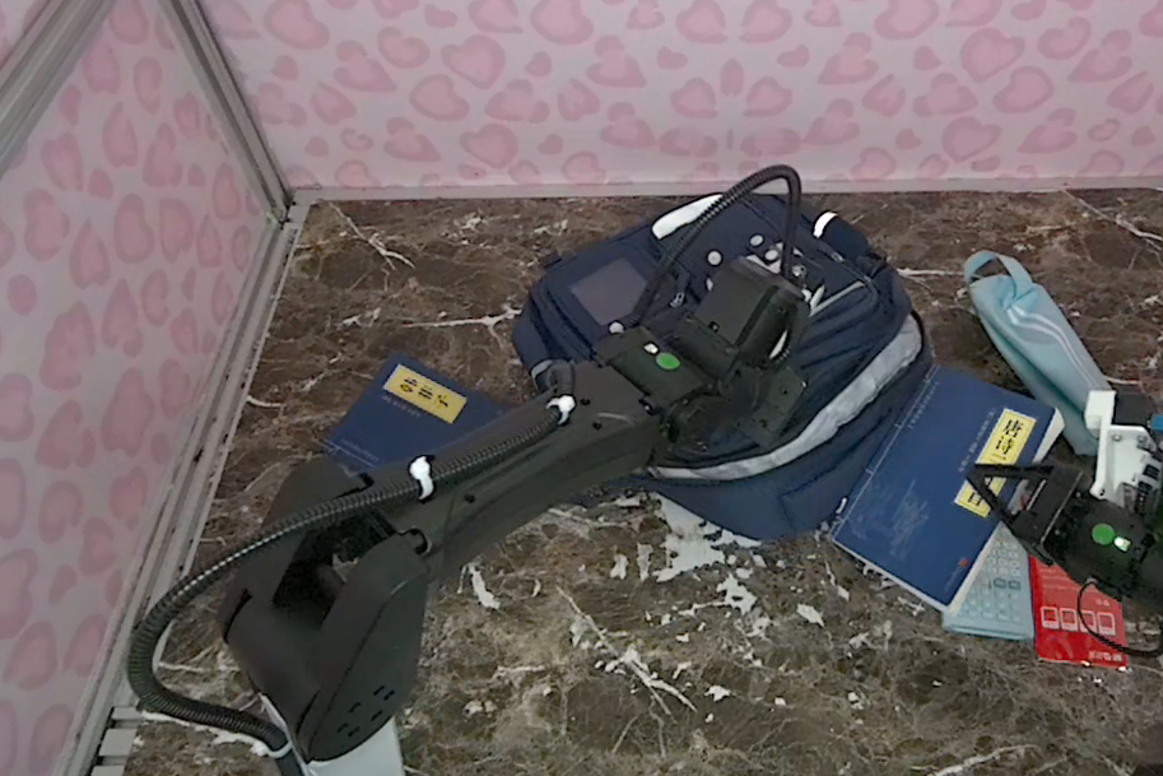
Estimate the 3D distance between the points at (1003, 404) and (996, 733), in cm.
28.2
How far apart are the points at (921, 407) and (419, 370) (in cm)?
53.9
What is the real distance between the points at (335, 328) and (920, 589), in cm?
70.5
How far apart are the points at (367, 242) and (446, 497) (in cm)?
76.1
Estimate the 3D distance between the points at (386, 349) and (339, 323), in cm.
7.6
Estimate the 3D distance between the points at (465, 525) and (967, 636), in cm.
56.2
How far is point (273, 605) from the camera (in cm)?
47.5
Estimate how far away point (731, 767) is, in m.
0.80
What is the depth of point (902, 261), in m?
1.16
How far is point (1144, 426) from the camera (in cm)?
72.6
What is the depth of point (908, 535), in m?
0.80
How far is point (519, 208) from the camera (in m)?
1.22
